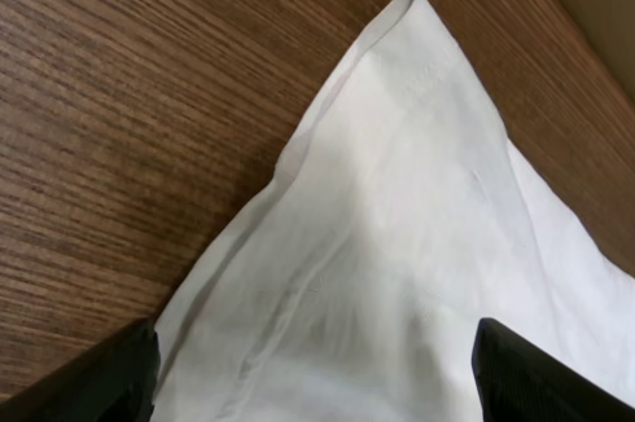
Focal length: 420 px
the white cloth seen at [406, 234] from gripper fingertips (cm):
6.6
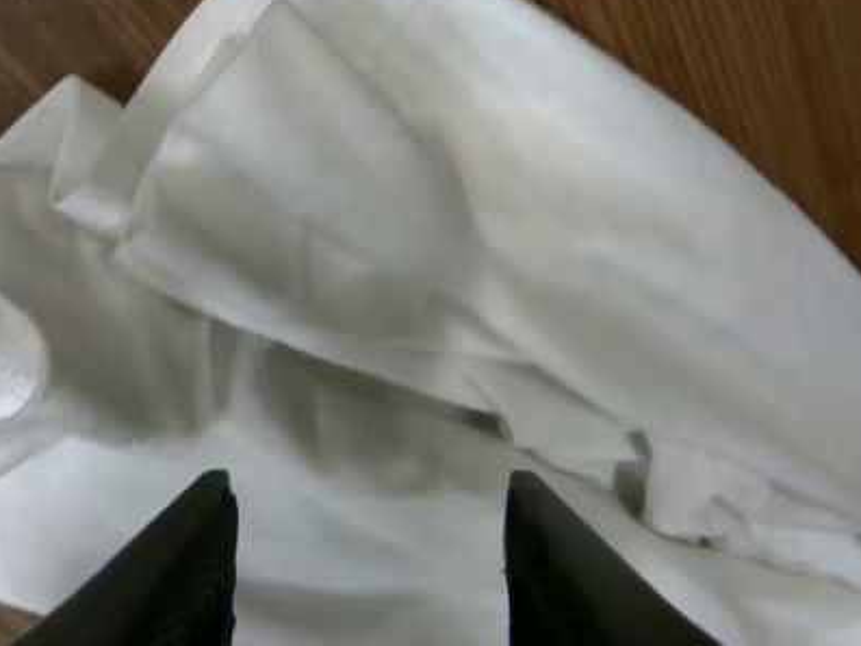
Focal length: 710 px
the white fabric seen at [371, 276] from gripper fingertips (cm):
4.7
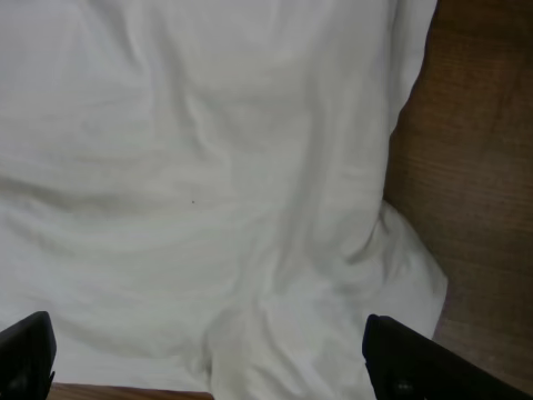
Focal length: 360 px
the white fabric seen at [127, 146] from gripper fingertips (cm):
17.7
